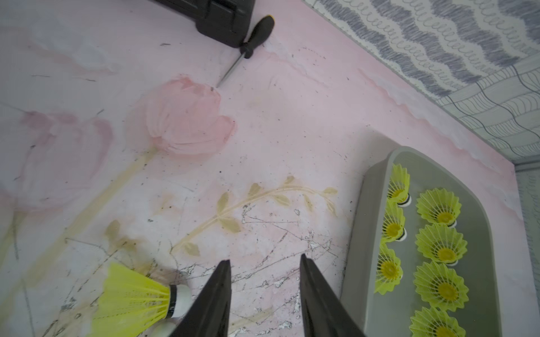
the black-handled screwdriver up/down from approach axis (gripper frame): Up by 132 mm.
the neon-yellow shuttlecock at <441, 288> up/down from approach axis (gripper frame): Down by 216 mm.
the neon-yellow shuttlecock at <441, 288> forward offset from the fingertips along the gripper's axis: 124 mm.
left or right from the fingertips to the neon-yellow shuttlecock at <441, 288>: Right.
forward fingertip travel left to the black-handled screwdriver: 302 mm.
